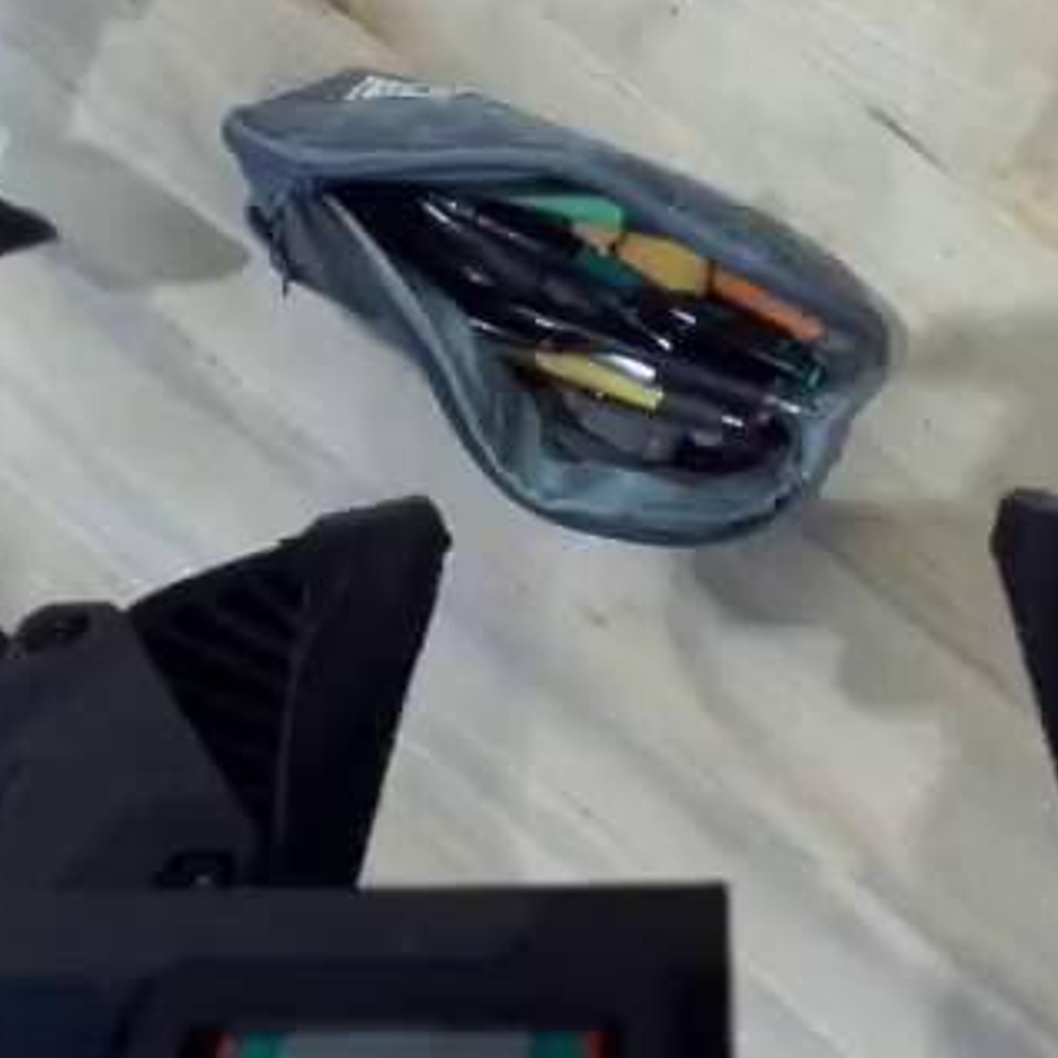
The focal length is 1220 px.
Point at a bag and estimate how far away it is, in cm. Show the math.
Location: (563, 314)
Opposite edges: (232, 155), (836, 457)
Span in the image = √((836 - 232)² + (457 - 155)²) = 675 px
Physical span ≈ 22.0 cm
Depth = focal length · physical span / span in the image = 1220 · 22.0 / 675 = 39.8 cm
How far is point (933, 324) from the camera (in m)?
0.435
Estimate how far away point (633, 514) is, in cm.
37.1
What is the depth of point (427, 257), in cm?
42.9
